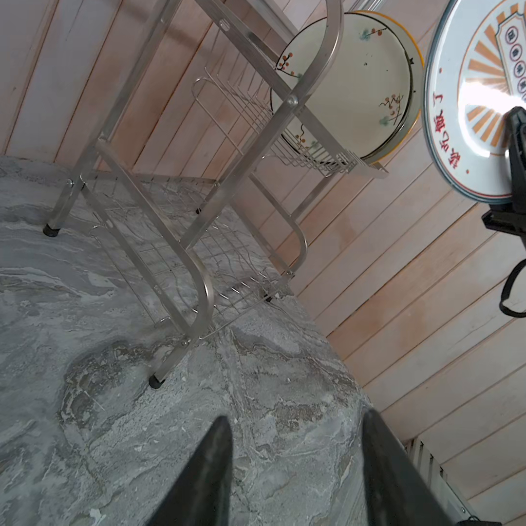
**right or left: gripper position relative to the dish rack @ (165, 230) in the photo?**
right

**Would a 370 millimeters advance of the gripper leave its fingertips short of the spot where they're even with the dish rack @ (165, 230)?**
no

